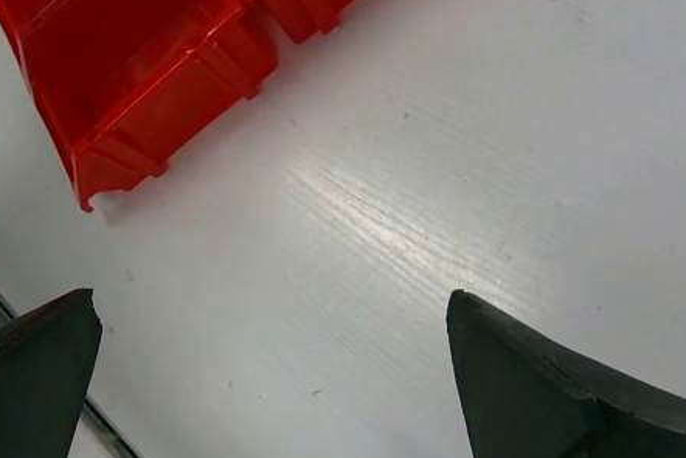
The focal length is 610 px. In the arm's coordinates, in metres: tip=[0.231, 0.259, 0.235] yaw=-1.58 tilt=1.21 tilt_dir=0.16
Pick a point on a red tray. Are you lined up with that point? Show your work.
Red tray: at (134, 48)
Spot straight below the gripper: (446, 367)
Offset right in the image: about -0.217 m
Offset up in the image: about 0.244 m
Image right, in the arm's axes = (cos(yaw), sin(yaw)) = (cos(-1.58), sin(-1.58)) = (-0.009, -1.000)
Image up, in the arm's axes = (-sin(yaw), cos(yaw)) = (1.000, -0.009)
Move = offset right * image right + offset up * image up = -0.217 * (-0.009, -1.000) + 0.244 * (1.000, -0.009) = (0.246, 0.215) m
New position = tip + move = (0.231, 0.259) + (0.246, 0.215) = (0.477, 0.474) m
Length of the move = sqrt(0.246^2 + 0.215^2) = 0.327 m
Lined up (within 0.02 m)? 0.327 >= 0.02, so no
